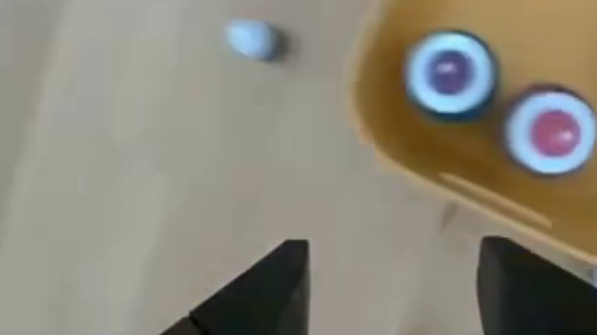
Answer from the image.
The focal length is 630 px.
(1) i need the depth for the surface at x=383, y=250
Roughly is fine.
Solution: 13 in.
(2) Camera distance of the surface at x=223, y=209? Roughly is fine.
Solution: 14 in.
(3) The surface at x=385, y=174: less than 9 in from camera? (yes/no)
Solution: No.
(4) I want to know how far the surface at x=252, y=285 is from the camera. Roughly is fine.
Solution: 3 in.
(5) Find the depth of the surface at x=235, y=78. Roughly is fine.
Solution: 13 in.
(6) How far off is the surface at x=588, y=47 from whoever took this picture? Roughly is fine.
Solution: 11 in.
